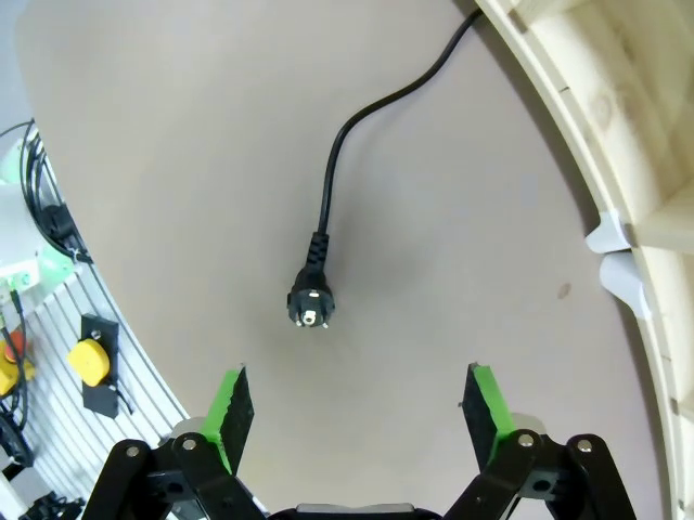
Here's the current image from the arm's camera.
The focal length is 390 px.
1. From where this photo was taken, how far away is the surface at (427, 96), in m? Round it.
Around 0.30 m
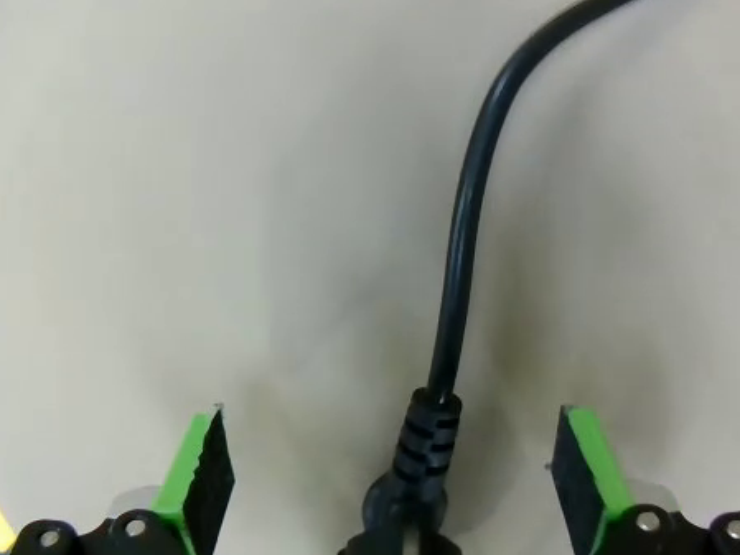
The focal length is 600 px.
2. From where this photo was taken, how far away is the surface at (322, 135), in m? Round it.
Around 0.16 m
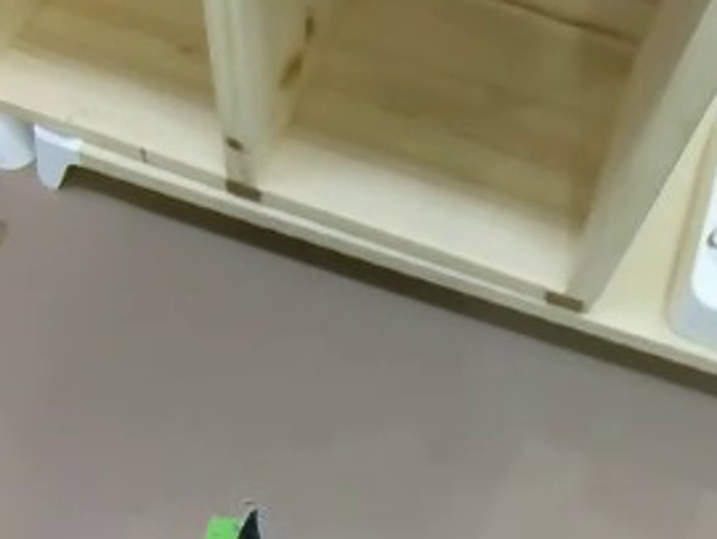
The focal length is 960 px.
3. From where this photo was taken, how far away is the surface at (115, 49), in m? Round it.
Around 0.57 m
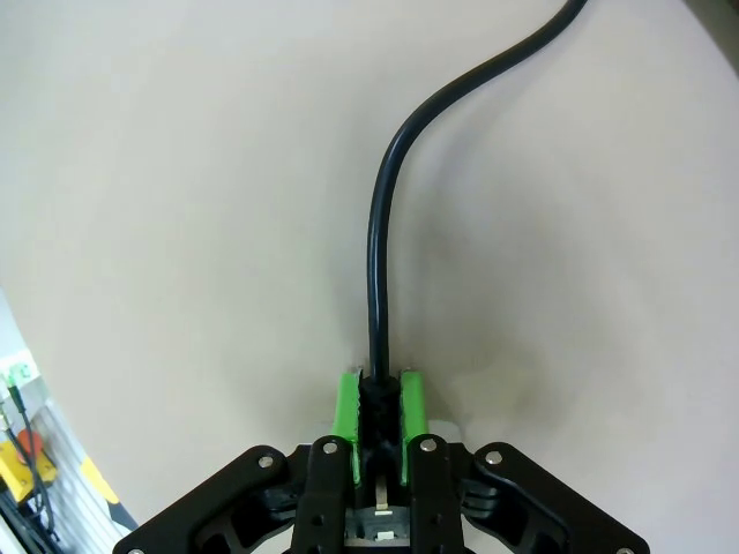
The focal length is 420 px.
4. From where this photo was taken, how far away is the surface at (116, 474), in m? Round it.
Around 0.20 m
